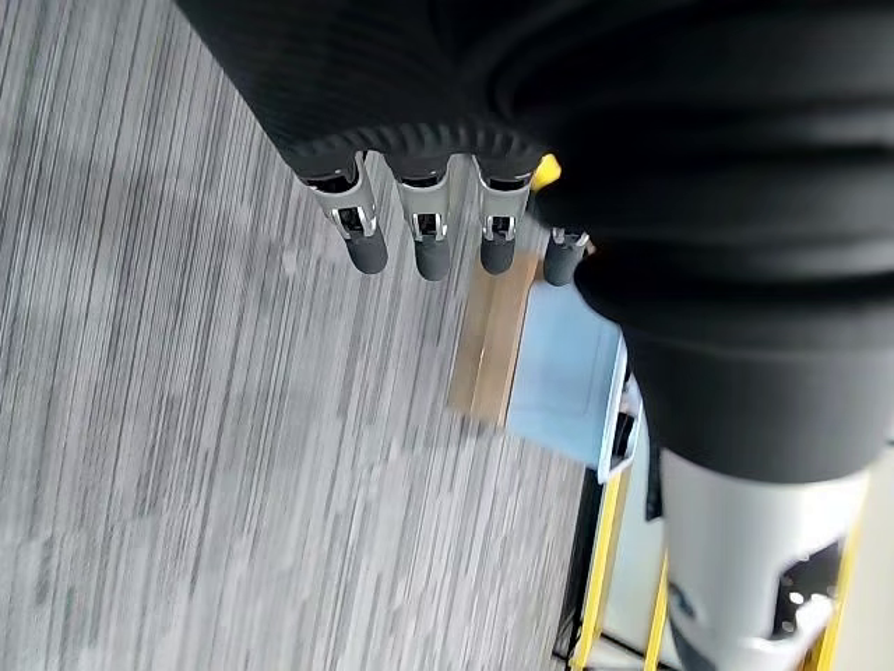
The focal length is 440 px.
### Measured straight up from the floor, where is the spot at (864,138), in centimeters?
61.2

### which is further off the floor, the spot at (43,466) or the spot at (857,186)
spot at (857,186)

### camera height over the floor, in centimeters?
60.6

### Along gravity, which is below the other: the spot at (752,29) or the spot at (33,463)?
spot at (33,463)

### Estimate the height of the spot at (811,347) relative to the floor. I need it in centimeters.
61.2

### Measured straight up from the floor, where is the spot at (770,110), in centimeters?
60.2

